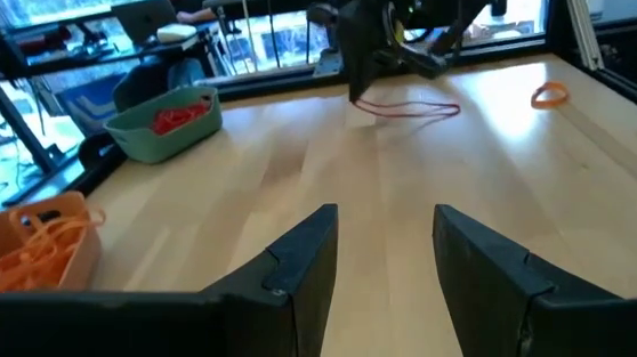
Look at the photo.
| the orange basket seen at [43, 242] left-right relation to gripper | left |
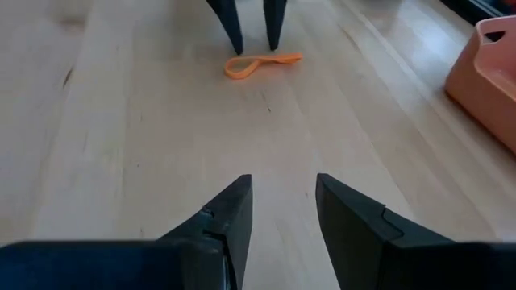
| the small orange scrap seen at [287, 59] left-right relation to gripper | right |
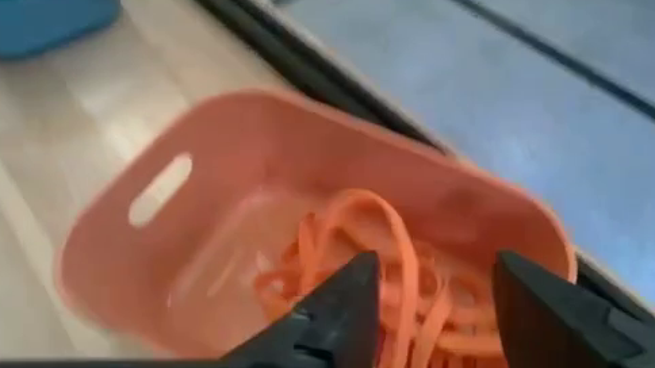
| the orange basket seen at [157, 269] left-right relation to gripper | left |
